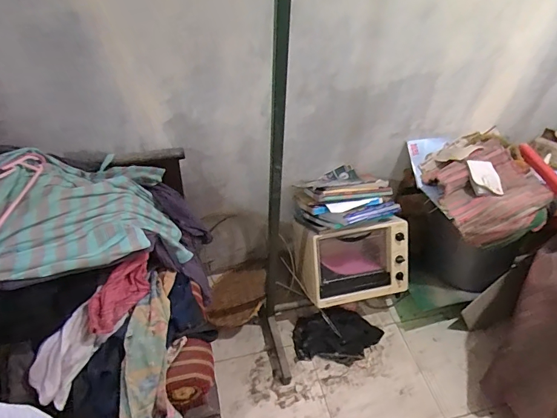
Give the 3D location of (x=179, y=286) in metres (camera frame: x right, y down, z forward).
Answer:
(-0.281, 0.221, 1.123)

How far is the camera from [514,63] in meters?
1.496

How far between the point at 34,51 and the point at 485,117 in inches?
63.82

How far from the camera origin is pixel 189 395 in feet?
3.339

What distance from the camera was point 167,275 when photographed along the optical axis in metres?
1.128

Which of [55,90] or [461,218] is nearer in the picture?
[55,90]

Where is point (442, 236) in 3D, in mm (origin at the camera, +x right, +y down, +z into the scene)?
(720, 121, 1738)

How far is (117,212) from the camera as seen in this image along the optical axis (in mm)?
1046

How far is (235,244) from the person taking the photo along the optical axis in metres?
1.755

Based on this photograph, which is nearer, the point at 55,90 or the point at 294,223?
the point at 55,90

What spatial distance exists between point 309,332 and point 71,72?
1.246 meters

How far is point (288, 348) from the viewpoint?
1606 millimetres

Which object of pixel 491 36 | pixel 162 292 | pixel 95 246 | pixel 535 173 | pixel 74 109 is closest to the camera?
pixel 95 246

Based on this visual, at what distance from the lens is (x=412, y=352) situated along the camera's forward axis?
1.621 metres

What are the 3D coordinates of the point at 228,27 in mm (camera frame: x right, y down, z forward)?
(-147, -535, 1166)

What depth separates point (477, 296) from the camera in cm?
164.8

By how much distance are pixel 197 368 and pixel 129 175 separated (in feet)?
1.883

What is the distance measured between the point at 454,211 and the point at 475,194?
0.094 m

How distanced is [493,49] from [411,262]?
2.981ft

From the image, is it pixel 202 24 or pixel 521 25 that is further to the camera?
pixel 521 25

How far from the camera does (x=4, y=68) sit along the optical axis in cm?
106.3

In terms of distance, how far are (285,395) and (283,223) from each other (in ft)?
2.190

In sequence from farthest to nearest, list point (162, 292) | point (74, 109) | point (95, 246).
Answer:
point (74, 109) > point (162, 292) > point (95, 246)
